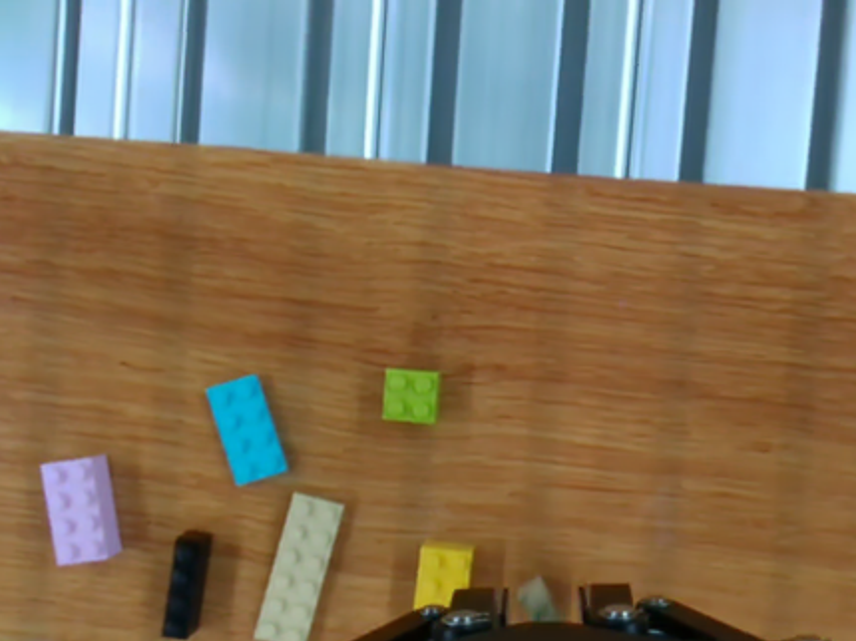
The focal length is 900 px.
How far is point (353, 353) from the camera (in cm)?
28.5
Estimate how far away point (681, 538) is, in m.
0.286
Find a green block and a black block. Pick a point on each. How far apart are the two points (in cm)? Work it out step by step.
Green block: at (409, 385), depth ~ 27.5 cm
Black block: at (192, 550), depth ~ 27.8 cm
Difference in the image plane ~ 8.4 cm
Depth difference = 27.8 - 27.5 = 0.3 cm
Total distance = sqrt(difference in the image plane**2 + depth difference**2) = sqrt(8.4**2 + 0.3**2) = 8.4 cm
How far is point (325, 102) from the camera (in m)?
0.283
